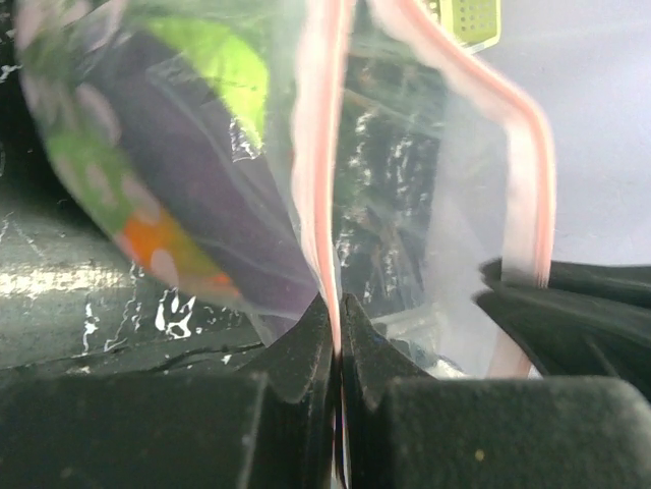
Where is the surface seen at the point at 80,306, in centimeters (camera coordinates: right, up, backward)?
(-20.1, -5.1, -36.9)

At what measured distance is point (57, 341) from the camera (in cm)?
36.0

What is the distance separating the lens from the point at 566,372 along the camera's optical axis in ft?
0.522

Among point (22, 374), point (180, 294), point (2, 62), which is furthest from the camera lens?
point (180, 294)

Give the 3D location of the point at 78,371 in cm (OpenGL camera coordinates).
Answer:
(-21.0, -10.8, -38.0)

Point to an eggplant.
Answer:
[195,195]

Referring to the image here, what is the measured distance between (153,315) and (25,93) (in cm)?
20.8

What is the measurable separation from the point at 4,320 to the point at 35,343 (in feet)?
0.099

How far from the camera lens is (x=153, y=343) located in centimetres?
42.7

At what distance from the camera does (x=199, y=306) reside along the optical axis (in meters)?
0.459

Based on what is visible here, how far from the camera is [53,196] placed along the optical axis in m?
0.342

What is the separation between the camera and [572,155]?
71.3 centimetres

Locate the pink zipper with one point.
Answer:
[322, 153]

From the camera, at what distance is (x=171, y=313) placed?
1.424ft

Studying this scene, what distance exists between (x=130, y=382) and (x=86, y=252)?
1.241ft

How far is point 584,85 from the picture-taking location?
0.701 metres

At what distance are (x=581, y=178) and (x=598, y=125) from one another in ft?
0.286

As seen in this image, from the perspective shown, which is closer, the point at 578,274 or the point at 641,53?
the point at 578,274

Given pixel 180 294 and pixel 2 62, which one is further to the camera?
pixel 180 294
